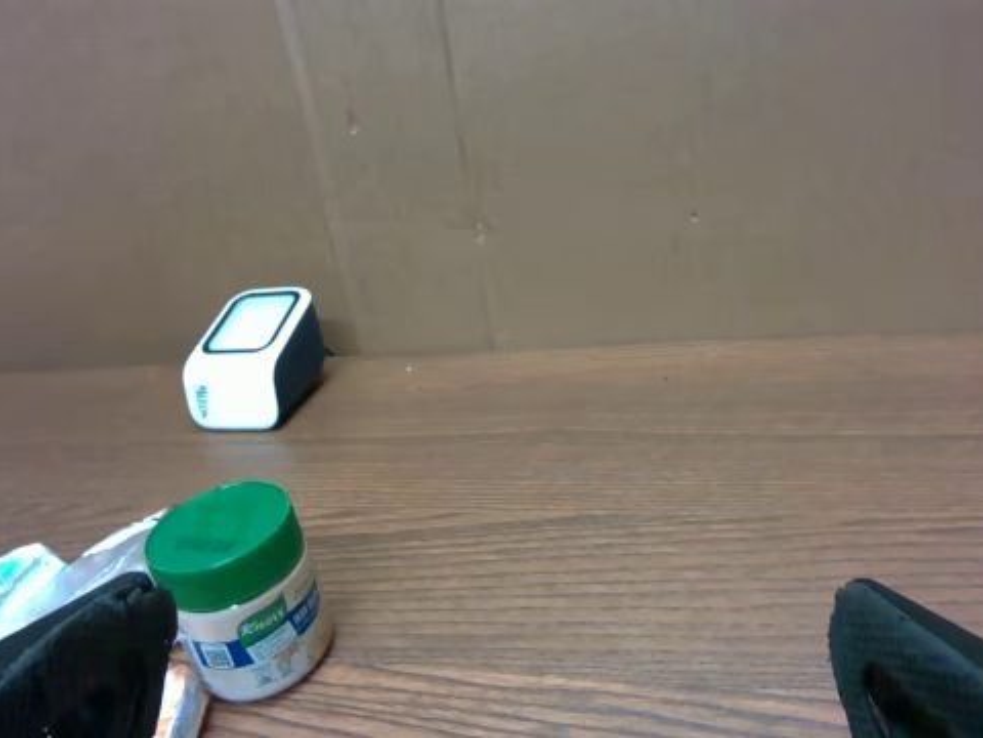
Input: The green-lidded jar — depth?
A) 1.014 m B) 0.292 m C) 0.157 m D) 0.544 m
Output: B
Input: Tell me if the white barcode scanner is wider than 0.05 m.
A) No B) Yes
Output: B
Input: I'd like the distance from the camera to the white barcode scanner.
A) 0.290 m B) 0.544 m
Output: B
